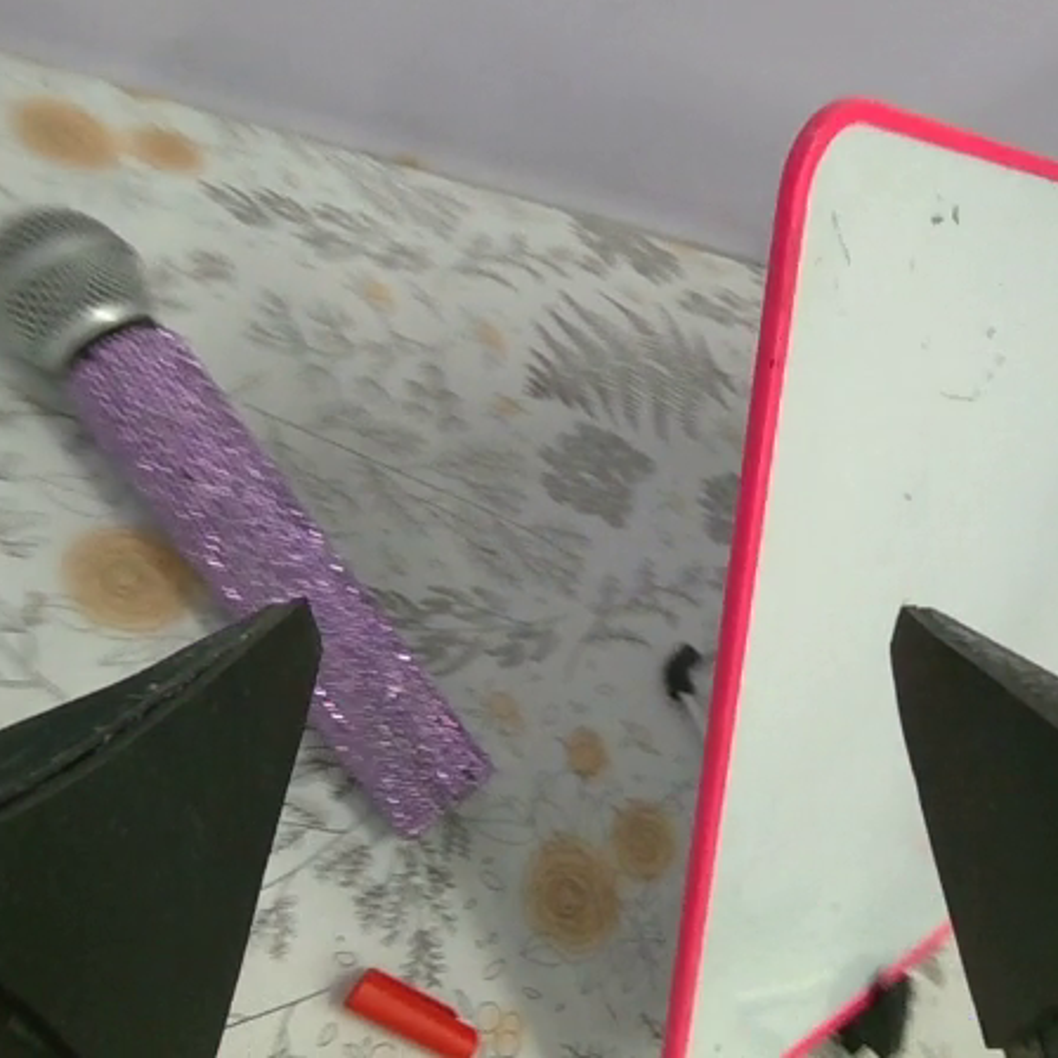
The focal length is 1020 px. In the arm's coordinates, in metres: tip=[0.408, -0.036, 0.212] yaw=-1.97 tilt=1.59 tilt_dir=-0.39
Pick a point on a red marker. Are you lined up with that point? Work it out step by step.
Red marker: pixel (383, 1000)
Spot straight below the gripper: (209, 978)
Offset right in the image ≈ 0.048 m
Offset up in the image ≈ 0.001 m
Image right, in the arm's axes = (cos(yaw), sin(yaw)) = (cos(-1.97), sin(-1.97)) = (-0.389, -0.921)
Image up, in the arm's axes = (-sin(yaw), cos(yaw)) = (0.921, -0.389)
Move = offset right × image right + offset up × image up = 0.048 × (-0.389, -0.921) + 0.001 × (0.921, -0.389) = (-0.018, -0.045) m
Target = tip + move = (0.408, -0.036) + (-0.018, -0.045) = (0.390, -0.081) m
Length of the move = √((-0.018)² + (-0.045)²) = 0.048 m
Lined up (within 0.02 m)? 0.048 ≥ 0.02, so no
